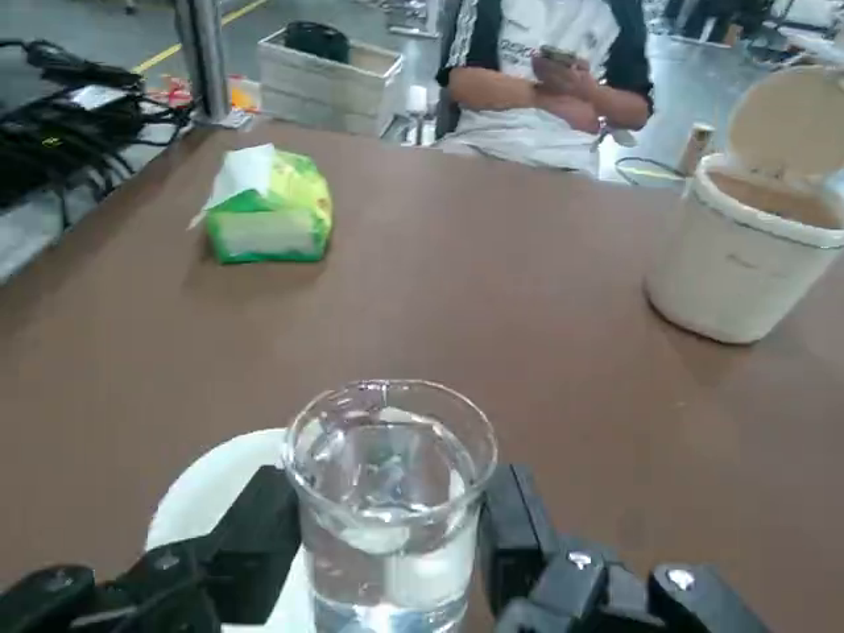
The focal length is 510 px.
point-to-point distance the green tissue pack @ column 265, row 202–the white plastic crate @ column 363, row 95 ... 125.2 cm
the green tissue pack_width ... 12.6 cm
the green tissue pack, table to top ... 7.5 cm
